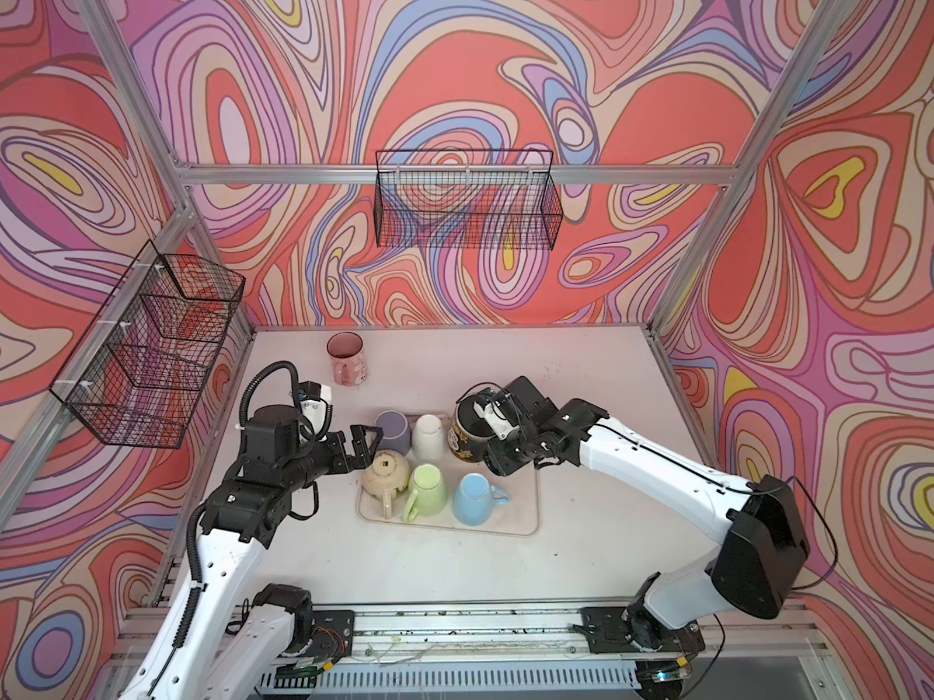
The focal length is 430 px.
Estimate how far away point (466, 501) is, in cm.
80.4
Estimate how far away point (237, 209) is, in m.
0.987
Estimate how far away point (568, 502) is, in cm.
90.3
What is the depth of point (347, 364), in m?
1.019
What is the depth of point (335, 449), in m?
0.643
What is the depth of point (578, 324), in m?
1.273
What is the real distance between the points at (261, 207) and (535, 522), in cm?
92.3
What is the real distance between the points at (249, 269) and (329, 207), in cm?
28.9
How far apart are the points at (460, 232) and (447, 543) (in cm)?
71.2
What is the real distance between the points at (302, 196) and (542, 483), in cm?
83.8
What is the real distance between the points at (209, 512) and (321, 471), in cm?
16.6
